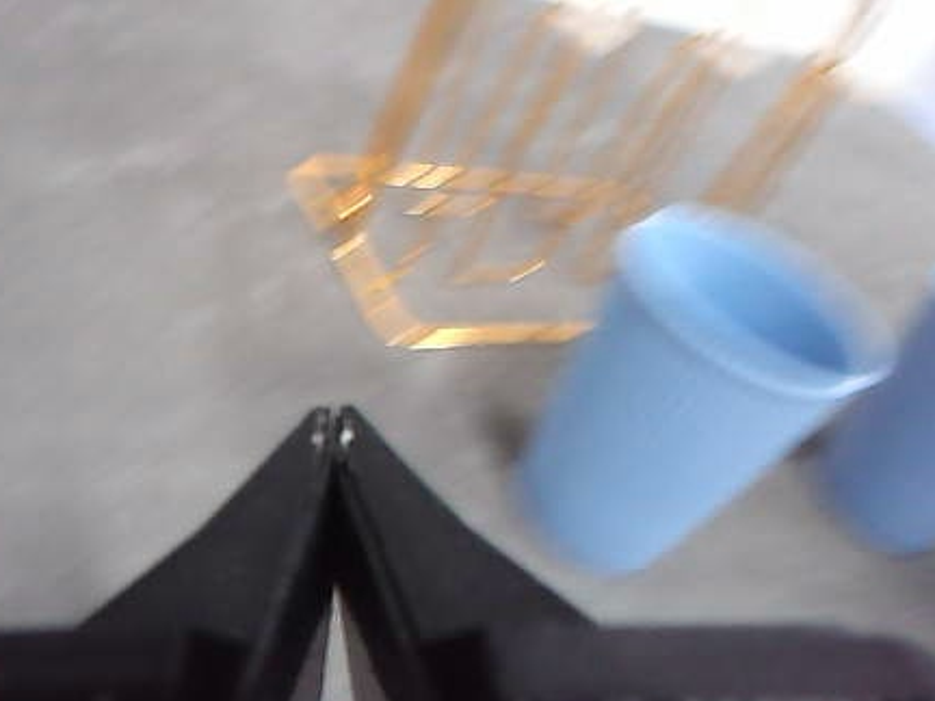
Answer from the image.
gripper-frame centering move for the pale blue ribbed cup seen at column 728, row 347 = Right: 11cm and down: 6cm.
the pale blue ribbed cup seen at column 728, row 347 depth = 29cm.
